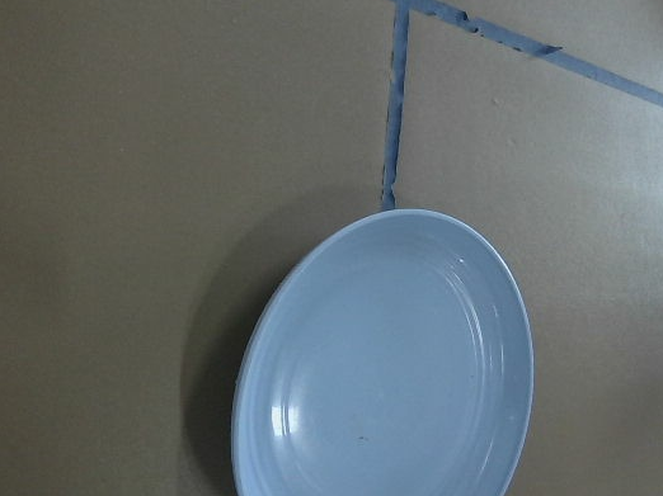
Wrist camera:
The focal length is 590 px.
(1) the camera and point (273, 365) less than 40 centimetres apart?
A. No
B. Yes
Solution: B.
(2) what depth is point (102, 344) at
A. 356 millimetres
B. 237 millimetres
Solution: B.
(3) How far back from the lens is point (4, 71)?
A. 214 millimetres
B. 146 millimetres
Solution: A.
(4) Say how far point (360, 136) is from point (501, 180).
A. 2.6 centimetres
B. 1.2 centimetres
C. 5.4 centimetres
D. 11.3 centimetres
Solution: D.
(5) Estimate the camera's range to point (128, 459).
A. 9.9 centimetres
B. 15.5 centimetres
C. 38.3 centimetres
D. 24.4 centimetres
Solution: D.
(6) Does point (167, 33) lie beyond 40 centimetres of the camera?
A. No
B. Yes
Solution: A.
